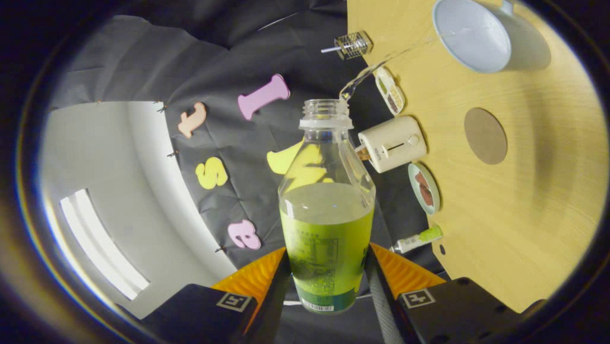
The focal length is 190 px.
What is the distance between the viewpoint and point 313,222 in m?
0.096

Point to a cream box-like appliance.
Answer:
(392, 144)

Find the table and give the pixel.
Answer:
(537, 218)

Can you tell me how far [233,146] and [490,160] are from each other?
101.4 centimetres

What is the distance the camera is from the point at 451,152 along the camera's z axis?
1.323ft

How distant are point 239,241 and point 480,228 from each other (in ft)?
3.950

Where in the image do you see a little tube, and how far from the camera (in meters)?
(417, 240), 0.596 meters

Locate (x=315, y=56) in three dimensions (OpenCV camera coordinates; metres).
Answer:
(0.030, -0.605, 0.728)

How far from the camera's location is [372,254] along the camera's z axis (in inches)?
4.59

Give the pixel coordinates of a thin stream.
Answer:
[382,63]

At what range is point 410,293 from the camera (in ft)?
0.202

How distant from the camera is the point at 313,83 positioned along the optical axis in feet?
2.532

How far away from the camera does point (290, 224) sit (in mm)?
105

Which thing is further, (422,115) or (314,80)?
(314,80)

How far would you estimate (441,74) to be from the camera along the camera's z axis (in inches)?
10.61

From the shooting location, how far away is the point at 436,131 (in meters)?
0.454

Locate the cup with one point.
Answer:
[472, 34]

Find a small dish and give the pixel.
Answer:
(424, 188)

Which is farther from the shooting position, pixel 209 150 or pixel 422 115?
pixel 209 150

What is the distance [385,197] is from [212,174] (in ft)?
3.013

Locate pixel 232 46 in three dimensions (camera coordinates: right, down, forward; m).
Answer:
(-0.426, -0.765, 0.760)

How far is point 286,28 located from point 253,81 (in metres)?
0.370

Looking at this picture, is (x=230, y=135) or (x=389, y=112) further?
(x=230, y=135)
